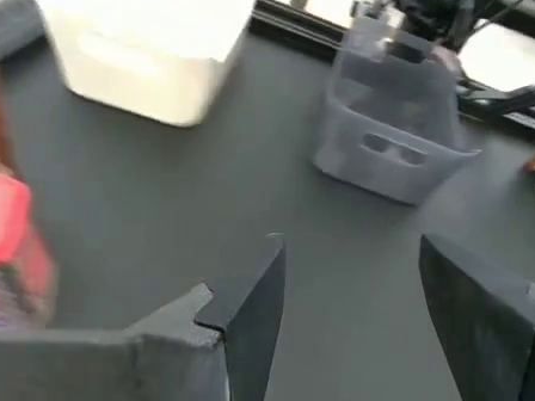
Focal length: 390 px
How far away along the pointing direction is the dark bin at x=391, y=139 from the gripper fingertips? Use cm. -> 22.2 cm
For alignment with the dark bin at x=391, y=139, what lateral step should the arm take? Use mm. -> 51 mm to the right
